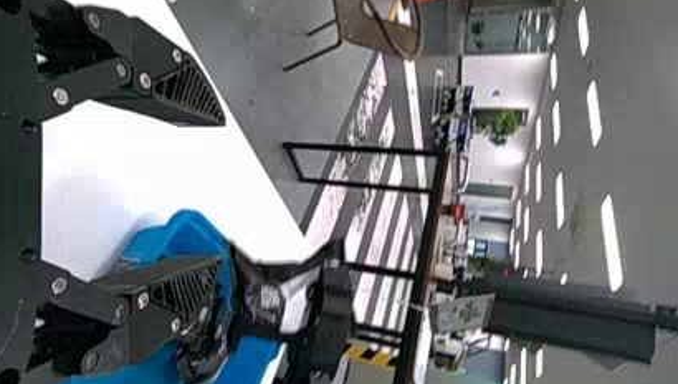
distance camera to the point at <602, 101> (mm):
5303
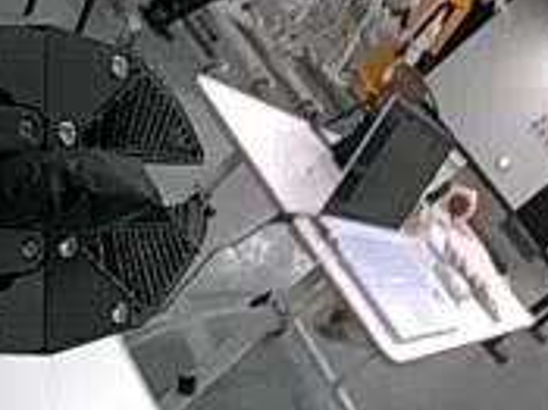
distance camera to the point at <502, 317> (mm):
1639
